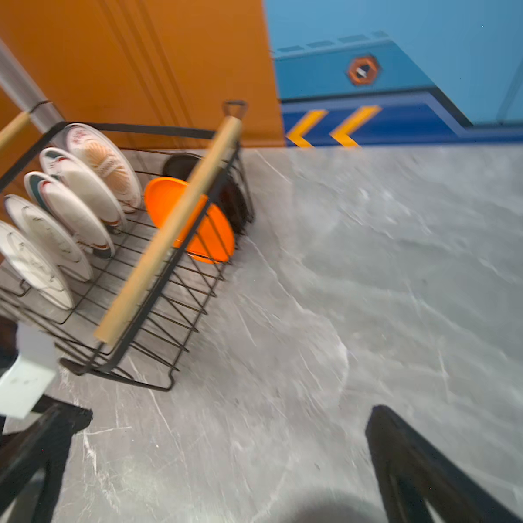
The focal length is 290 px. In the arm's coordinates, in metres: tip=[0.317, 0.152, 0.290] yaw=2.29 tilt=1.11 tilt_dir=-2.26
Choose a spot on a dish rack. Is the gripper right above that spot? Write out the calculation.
Dish rack: pixel (117, 314)
Where the gripper would land: (302, 458)
Offset right in the picture ≈ -0.113 m
Offset up in the picture ≈ 0.086 m
Picture right, in the arm's axes = (cos(yaw), sin(yaw)) = (cos(2.29), sin(2.29)) = (-0.659, 0.752)
Picture up, in the arm's axes = (-sin(yaw), cos(yaw)) = (-0.752, -0.659)
Move = offset right × picture right + offset up × picture up = -0.113 × (-0.659, 0.752) + 0.086 × (-0.752, -0.659) = (0.010, -0.142) m
Goal = tip + move = (0.317, 0.152) + (0.010, -0.142) = (0.327, 0.010) m
Length of the move = √(0.010² + (-0.142)²) = 0.142 m
Lined up (within 0.02 m)? 0.142 ≥ 0.02, so no
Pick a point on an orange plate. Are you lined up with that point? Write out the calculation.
Orange plate: pixel (164, 189)
Where the gripper would land: (302, 458)
Offset right in the picture ≈ -0.132 m
Offset up in the picture ≈ 0.296 m
Picture right, in the arm's axes = (cos(yaw), sin(yaw)) = (cos(2.29), sin(2.29)) = (-0.659, 0.752)
Picture up, in the arm's axes = (-sin(yaw), cos(yaw)) = (-0.752, -0.659)
Move = offset right × picture right + offset up × picture up = -0.132 × (-0.659, 0.752) + 0.296 × (-0.752, -0.659) = (-0.136, -0.294) m
Goal = tip + move = (0.317, 0.152) + (-0.136, -0.294) = (0.181, -0.142) m
Length of the move = √((-0.136)² + (-0.294)²) = 0.324 m
Lined up (within 0.02 m)? 0.324 ≥ 0.02, so no
